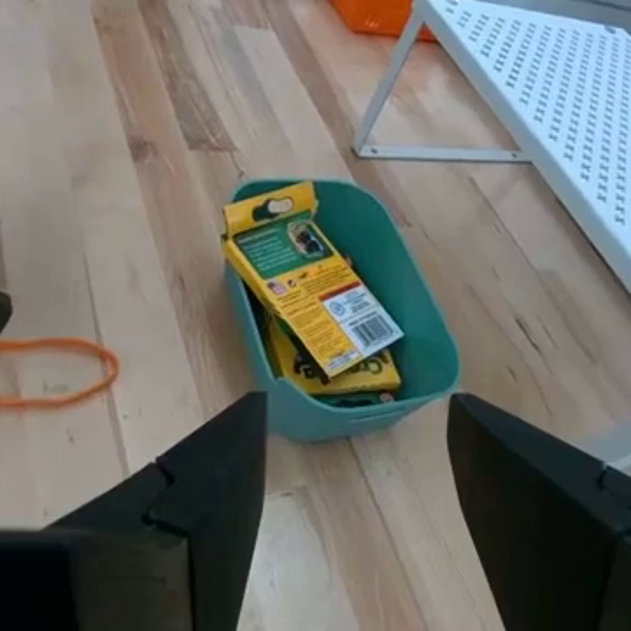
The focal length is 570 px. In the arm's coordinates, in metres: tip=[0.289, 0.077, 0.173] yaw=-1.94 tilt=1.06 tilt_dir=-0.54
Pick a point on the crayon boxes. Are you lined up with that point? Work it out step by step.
Crayon boxes: pixel (314, 288)
Going straight down, the gripper lands at: (203, 617)
Offset right in the picture ≈ 0.038 m
Offset up in the picture ≈ 0.166 m
Picture right, in the arm's axes = (cos(yaw), sin(yaw)) = (cos(-1.94), sin(-1.94)) = (-0.361, -0.933)
Picture up, in the arm's axes = (-sin(yaw), cos(yaw)) = (0.933, -0.361)
Move = offset right · picture right + offset up · picture up = 0.038 · (-0.361, -0.933) + 0.166 · (0.933, -0.361) = (0.141, -0.095) m
Goal = tip + move = (0.289, 0.077) + (0.141, -0.095) = (0.430, -0.018) m
Distance to move = √(0.141² + (-0.095)²) = 0.170 m
Lined up (within 0.02 m)? 0.170 ≥ 0.02, so no
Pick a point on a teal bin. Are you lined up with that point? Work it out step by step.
Teal bin: pixel (425, 342)
Going straight down, the gripper lands at: (203, 617)
Offset right in the picture ≈ 0.106 m
Offset up in the picture ≈ 0.144 m
Picture right, in the arm's axes = (cos(yaw), sin(yaw)) = (cos(-1.94), sin(-1.94)) = (-0.361, -0.933)
Picture up, in the arm's axes = (-sin(yaw), cos(yaw)) = (0.933, -0.361)
Move = offset right · picture right + offset up · picture up = 0.106 · (-0.361, -0.933) + 0.144 · (0.933, -0.361) = (0.096, -0.151) m
Goal = tip + move = (0.289, 0.077) + (0.096, -0.151) = (0.385, -0.074) m
Distance to move = √(0.096² + (-0.151)²) = 0.179 m
Lined up (within 0.02 m)? 0.179 ≥ 0.02, so no
